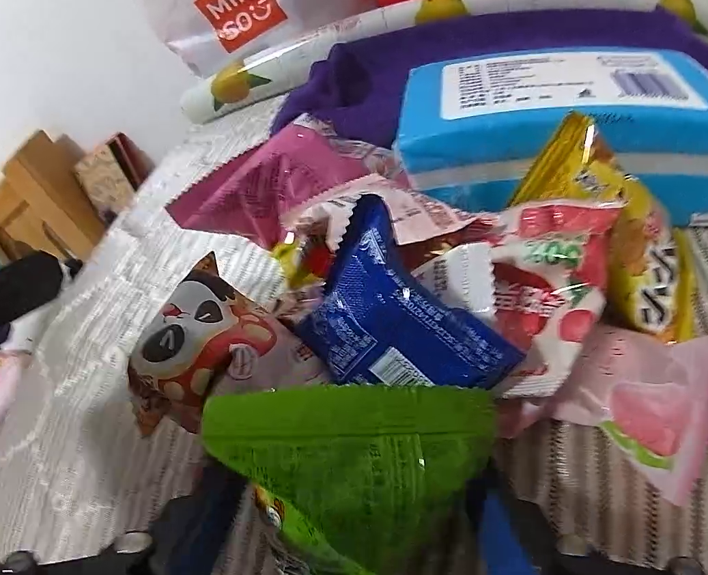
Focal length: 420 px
Query: How far back from the lens is the surface at column 352, row 41 (inches)? Leave out the unit.
Result: 15.0
Query: Tell me how far into the scene the green packet seen at column 345, row 469 sits, measured from the camera. Use inches. Leave out the unit.
Result: 3.0
Query: Checking: how far is the surface at column 646, row 287 from my camera right now (inches)? Leave out the unit.
Result: 4.4
Query: Does the surface at column 535, row 169 or the surface at column 452, row 39 sit farther from the camera?
Result: surface at column 452, row 39
Query: What's the depth of the surface at column 334, row 427 in this frame (inches)? Leave out the unit.
Result: 3.1
